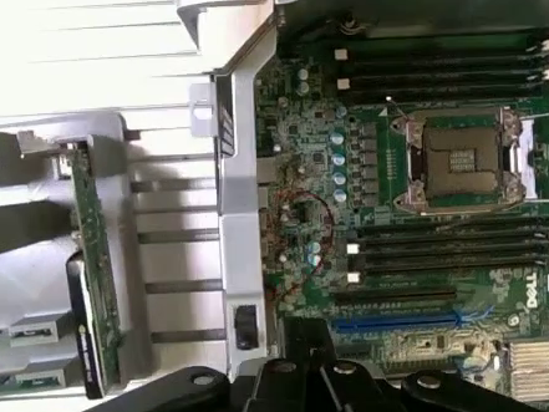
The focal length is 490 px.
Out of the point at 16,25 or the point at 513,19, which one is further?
the point at 16,25

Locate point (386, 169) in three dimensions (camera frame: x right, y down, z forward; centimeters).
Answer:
(8.2, -2.7, 36.2)

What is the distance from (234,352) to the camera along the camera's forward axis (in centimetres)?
21.5

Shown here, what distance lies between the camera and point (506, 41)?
358mm

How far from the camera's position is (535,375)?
36.9cm

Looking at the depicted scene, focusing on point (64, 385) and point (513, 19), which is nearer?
point (513, 19)

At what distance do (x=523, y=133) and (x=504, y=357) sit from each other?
0.168 m

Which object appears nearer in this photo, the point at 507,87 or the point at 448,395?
the point at 448,395

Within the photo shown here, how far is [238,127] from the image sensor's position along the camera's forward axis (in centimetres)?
22.4

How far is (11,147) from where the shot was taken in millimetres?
351

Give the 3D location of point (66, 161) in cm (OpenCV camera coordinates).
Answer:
(-12.6, -2.7, 29.4)

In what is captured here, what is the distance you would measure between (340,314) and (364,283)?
29 millimetres

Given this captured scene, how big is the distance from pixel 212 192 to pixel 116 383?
15.3cm

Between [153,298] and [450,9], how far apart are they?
11.56 inches

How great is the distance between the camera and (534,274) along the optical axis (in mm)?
368

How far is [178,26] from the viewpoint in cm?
37.4

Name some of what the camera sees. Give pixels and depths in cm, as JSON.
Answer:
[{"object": "metal bracket", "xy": [76, 300], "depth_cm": 30.1}]

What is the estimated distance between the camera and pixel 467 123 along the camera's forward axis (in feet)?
1.184
